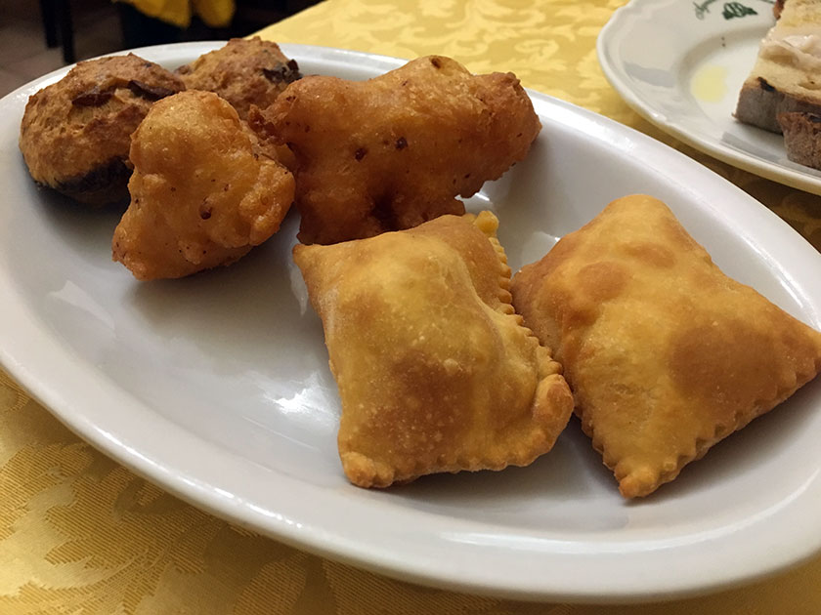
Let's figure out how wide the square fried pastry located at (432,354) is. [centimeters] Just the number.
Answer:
6.6
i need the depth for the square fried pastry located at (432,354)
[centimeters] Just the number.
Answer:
26.2
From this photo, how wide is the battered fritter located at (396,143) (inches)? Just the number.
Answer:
1.9
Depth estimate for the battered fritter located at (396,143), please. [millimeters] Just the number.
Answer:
324
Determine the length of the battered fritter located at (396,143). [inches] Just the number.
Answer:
2.9
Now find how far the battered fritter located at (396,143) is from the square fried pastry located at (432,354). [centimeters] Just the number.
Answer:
8.8
